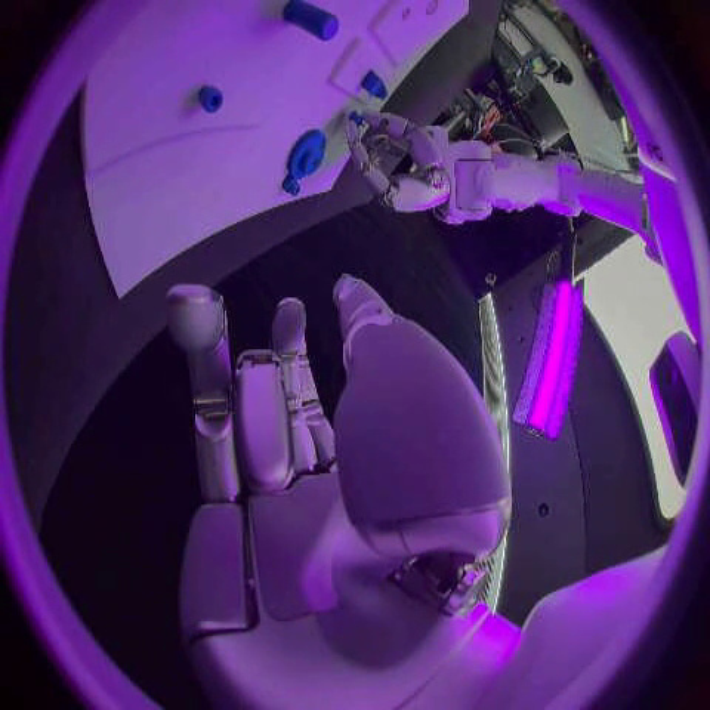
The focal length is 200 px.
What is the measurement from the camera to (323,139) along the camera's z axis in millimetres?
205

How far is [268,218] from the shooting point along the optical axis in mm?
278

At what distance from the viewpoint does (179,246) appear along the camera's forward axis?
0.154m

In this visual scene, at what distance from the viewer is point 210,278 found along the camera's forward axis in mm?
252

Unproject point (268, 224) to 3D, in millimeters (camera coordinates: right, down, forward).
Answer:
(-137, -174, 292)

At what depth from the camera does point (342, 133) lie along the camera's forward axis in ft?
0.780

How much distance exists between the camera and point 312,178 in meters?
0.286

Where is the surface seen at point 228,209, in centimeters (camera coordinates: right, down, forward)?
(-14.2, -13.5, 18.4)

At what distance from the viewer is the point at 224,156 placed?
12.5 centimetres

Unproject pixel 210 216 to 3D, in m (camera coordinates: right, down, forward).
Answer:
(-0.153, -0.120, 0.167)

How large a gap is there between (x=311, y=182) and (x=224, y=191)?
18.2 centimetres

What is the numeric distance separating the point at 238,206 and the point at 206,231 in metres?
0.047

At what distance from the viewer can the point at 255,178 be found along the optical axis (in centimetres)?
18.1

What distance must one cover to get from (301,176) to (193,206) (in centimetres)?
14.7

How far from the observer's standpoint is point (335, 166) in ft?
1.019
